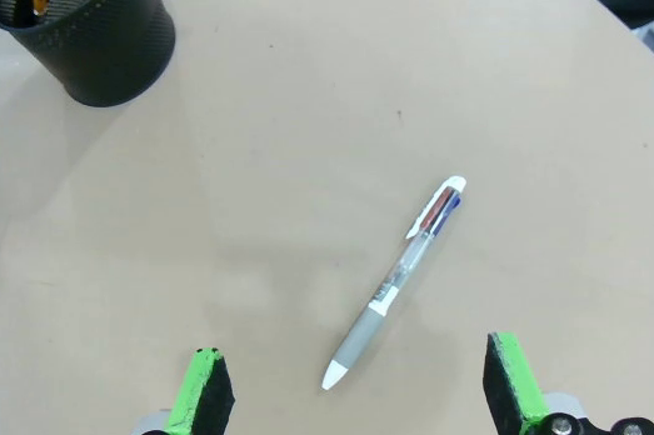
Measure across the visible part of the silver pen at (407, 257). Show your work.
Real span ≈ 14.1 cm
Edge pixels: (324, 389), (459, 177)
Apparent span = √((459 - 324)² + (389 - 177)²) = 251 px
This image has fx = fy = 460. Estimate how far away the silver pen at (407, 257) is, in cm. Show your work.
Depth = focal length · real span / apparent span = 460 · 14.1 / 251 = 25.8 cm
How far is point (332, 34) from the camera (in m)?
0.26
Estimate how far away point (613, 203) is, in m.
0.28
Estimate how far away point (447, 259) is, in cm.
25.7
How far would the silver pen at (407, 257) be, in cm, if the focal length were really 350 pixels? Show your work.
Depth = focal length · real span / apparent span = 350 · 14.1 / 251 = 19.7 cm
